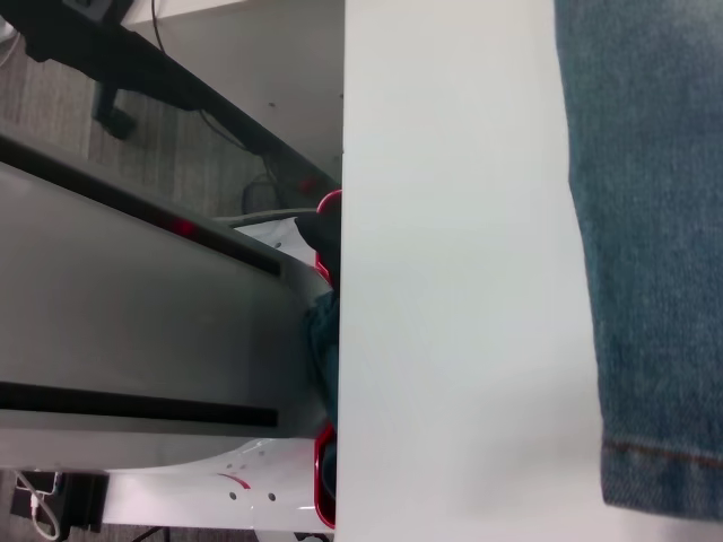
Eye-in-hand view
Between the surface at (199, 444) and the surface at (171, 499), the one that lies farther from the camera is the surface at (171, 499).
Looking through the camera, the surface at (237, 396) is about 57.0 centimetres away.
Between the surface at (188, 33) and the surface at (87, 168), the one that comes first in depth is the surface at (87, 168).
The camera sees the surface at (52, 429) at a depth of 42.1 centimetres.
The distance from the surface at (112, 331) to the surface at (188, 33) is 31.8 centimetres.
Along the camera's viewing axis, the surface at (112, 331) is 46.0 centimetres out.
